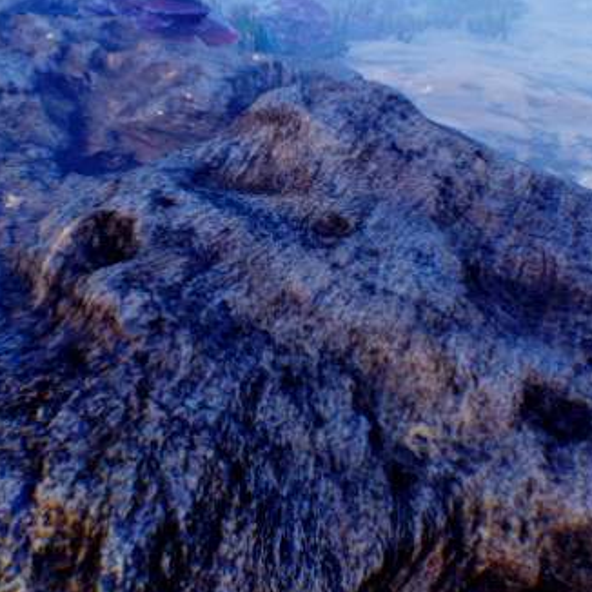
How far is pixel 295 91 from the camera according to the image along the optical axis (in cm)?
261

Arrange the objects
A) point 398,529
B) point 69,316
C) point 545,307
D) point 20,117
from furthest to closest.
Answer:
1. point 20,117
2. point 545,307
3. point 69,316
4. point 398,529

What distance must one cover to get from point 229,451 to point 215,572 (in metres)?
0.25

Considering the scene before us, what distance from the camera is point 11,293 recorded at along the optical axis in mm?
2101

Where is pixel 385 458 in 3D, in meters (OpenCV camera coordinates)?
(0.25, 0.43, 1.74)

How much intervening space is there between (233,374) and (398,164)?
4.31ft

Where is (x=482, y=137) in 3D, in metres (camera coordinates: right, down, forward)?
(2.31, -2.00, 7.05)

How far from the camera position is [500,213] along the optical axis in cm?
263

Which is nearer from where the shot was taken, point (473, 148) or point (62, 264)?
point (62, 264)

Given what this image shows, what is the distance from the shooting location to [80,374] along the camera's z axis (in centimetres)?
159

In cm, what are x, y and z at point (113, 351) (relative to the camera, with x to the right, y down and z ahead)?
(-51, 14, 167)

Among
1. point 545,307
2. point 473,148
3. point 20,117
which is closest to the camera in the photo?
point 545,307

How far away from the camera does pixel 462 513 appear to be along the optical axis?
5.90 ft

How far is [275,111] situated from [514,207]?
118 centimetres

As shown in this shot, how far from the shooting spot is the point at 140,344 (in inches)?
66.6

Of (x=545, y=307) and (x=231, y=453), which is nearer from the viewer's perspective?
(x=231, y=453)

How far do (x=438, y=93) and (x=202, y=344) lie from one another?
7.49 meters

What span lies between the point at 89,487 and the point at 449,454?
1031 mm

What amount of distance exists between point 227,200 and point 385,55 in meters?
9.49

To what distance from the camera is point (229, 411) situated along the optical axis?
5.21 ft

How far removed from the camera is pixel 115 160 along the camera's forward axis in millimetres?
5127

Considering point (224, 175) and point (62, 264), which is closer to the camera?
point (62, 264)

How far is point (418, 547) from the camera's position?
5.54 ft
